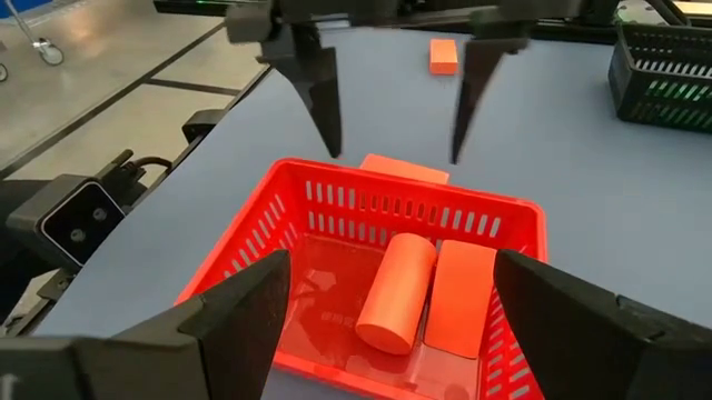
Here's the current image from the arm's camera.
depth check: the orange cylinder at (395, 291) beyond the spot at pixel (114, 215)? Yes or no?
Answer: no
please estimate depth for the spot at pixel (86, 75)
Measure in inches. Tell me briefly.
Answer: It's 82.7 in away.
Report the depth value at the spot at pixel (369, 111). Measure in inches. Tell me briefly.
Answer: The depth is 13.5 in.
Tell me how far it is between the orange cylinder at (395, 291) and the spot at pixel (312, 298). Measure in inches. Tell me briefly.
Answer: My estimate is 2.2 in.
